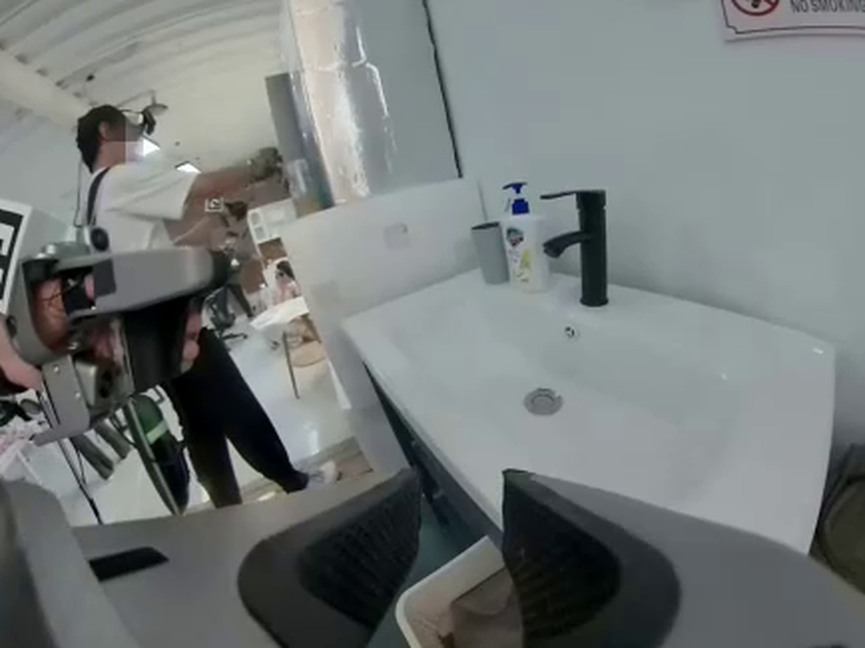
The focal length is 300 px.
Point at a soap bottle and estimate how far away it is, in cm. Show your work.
Position in the image: (525, 230)
Edge pixels: (517, 182), (531, 290)
Size in the image = sqrt((531 - 517)^2 + (290 - 182)^2) = 109 px
Real size ≈ 20.4 cm
Depth = focal length * real size / size in the image = 300 * 20.4 / 109 = 56.1 cm
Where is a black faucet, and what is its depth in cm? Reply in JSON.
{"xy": [590, 202], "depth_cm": 40.5}
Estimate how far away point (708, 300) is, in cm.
38.9
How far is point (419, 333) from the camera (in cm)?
59.2
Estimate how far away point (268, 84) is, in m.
0.81
